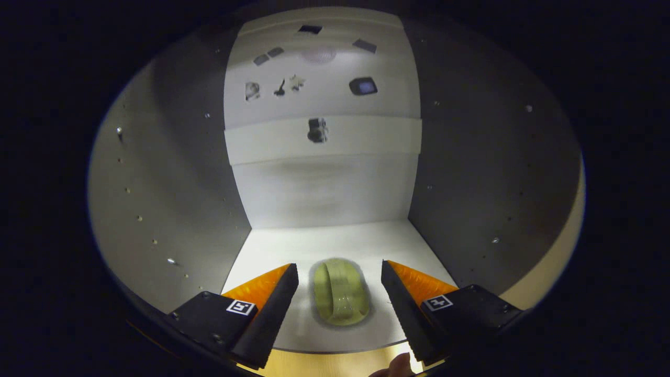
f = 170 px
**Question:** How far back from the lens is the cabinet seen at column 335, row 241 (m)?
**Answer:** 0.291 m.

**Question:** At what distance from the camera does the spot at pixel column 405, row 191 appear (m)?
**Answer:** About 0.319 m.

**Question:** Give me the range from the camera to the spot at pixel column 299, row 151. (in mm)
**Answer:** It's roughly 262 mm from the lens.

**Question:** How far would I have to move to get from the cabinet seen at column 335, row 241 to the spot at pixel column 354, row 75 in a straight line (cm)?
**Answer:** Straight line: 32.8 cm.

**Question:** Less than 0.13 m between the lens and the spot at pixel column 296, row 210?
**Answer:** No.

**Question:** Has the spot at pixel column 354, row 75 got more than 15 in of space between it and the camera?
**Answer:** No.

